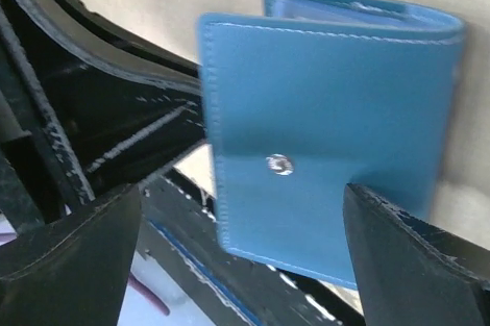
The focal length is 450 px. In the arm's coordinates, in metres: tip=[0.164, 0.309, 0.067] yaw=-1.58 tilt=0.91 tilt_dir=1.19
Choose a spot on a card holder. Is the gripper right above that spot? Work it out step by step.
Card holder: pixel (329, 72)
Going straight down, the gripper lands at: (271, 180)
Error right in the picture ~ 0.014 m
Error up in the picture ~ 0.043 m
Picture right, in the arm's axes = (cos(yaw), sin(yaw)) = (cos(-1.58), sin(-1.58)) = (-0.009, -1.000)
Picture up, in the arm's axes = (-sin(yaw), cos(yaw)) = (1.000, -0.009)
Move = error right * picture right + error up * picture up = 0.014 * (-0.009, -1.000) + 0.043 * (1.000, -0.009) = (0.043, -0.014) m
Target = tip + move = (0.164, 0.309) + (0.043, -0.014) = (0.207, 0.295) m
Distance to move = sqrt(0.043**2 + (-0.014)**2) = 0.045 m
Lined up (within 0.02 m)? 0.045 >= 0.02, so no
